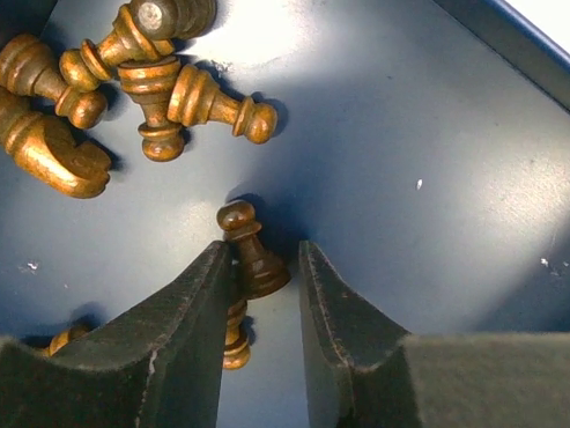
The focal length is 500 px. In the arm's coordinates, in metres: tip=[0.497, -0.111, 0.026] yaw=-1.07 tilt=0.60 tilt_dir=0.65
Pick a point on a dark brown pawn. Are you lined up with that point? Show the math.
Dark brown pawn: at (264, 275)
Going straight down, the gripper lands at: (263, 251)
Gap right in the image ≈ 0.001 m
Gap up in the image ≈ -0.005 m
Image right, in the arm's axes = (cos(yaw), sin(yaw)) = (cos(-1.07), sin(-1.07)) = (0.480, -0.877)
Image up, in the arm's axes = (-sin(yaw), cos(yaw)) = (0.877, 0.480)
Move = gap right × image right + gap up × image up = 0.001 × (0.480, -0.877) + (-0.005) × (0.877, 0.480) = (-0.004, -0.003) m
Goal = tip + move = (0.497, -0.111) + (-0.004, -0.003) = (0.493, -0.114) m
Distance to move = √((-0.004)² + (-0.003)²) = 0.005 m
Lined up (within 0.02 m)? 0.005 < 0.02, so yes
